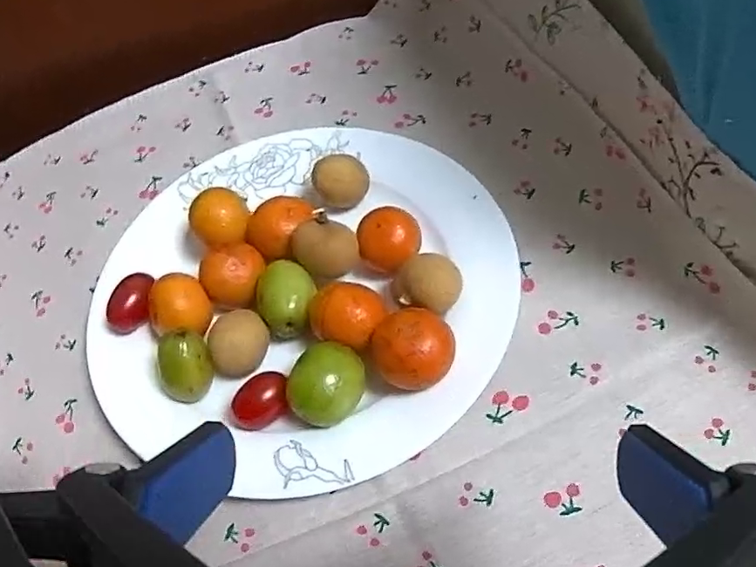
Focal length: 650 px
Which is smaller in real life, the red cherry tomato at (257, 402) or the large orange at (412, 344)? -> The red cherry tomato
To place the large orange at (412, 344) at the white plate at (286, 461), which direction across the image would it travel, left or right? -> Left
What horizontal direction, left or right, takes the red cherry tomato at (257, 402) to the large orange at (412, 344) in this picture? -> Right
As seen in the frame, should the white plate at (286, 461) be carried up or down to reach the large orange at (412, 344)? -> Up
